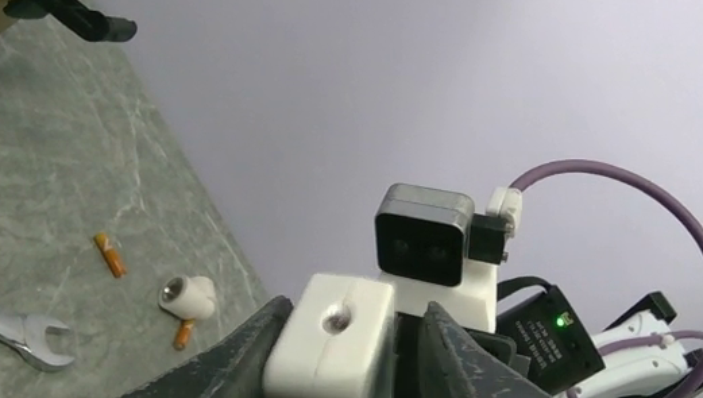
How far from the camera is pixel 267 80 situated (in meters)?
0.851

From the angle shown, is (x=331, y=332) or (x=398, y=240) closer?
(x=331, y=332)

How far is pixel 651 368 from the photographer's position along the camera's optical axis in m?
0.453

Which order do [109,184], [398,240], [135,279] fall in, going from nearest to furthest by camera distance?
[398,240] < [135,279] < [109,184]

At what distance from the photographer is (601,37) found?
0.755 metres

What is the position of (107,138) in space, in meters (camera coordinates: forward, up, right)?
(0.678, 0.067, -0.275)

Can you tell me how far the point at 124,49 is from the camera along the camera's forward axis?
90.0 centimetres

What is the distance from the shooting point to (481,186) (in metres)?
0.788

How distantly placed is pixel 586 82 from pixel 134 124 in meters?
0.585

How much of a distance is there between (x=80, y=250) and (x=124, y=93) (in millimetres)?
328

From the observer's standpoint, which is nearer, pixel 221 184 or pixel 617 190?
pixel 617 190

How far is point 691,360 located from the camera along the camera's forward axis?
488mm

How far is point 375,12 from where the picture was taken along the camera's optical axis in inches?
32.14

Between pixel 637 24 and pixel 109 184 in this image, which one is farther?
pixel 637 24

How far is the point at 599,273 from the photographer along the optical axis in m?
0.763

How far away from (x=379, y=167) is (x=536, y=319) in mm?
511

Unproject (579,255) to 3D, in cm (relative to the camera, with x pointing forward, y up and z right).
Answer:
(76.7, -7.7, 30.8)

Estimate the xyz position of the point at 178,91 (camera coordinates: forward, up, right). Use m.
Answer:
(0.881, 0.157, -0.252)

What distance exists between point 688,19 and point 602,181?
0.229 meters

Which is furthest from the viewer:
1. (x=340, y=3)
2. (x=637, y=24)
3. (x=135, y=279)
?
(x=340, y=3)

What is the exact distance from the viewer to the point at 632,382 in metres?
0.445

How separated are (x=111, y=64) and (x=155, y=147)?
0.445 ft

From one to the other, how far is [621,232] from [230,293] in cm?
51.5
